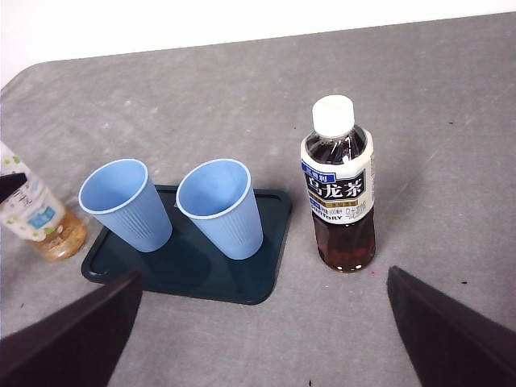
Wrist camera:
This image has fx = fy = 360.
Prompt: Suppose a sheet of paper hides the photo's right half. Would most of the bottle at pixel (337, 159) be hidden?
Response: Yes.

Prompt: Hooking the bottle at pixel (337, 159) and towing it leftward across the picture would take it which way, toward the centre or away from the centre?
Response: Toward the centre.

